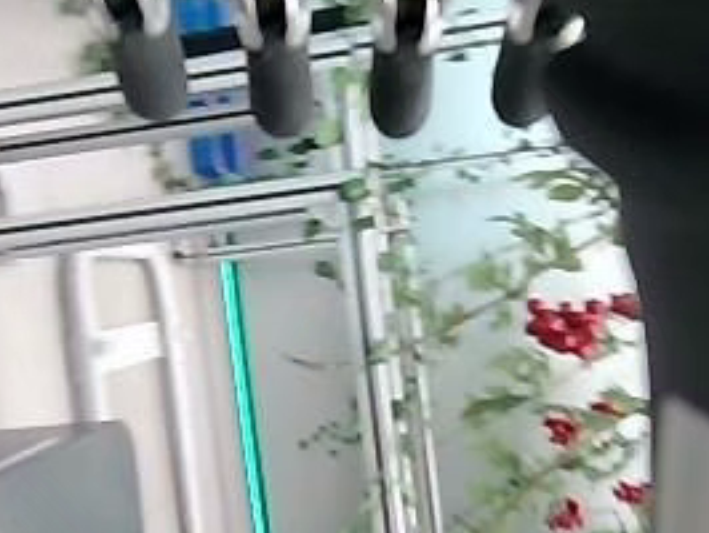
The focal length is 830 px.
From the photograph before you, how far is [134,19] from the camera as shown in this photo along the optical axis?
153mm

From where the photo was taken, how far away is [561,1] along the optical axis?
7.3cm

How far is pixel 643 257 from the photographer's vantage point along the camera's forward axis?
0.233 ft

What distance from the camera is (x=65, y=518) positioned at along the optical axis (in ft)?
1.721

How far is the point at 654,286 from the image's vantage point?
0.071 metres

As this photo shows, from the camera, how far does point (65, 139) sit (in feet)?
3.452

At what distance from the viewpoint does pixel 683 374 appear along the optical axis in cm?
7.0

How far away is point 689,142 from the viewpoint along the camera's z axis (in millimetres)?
63
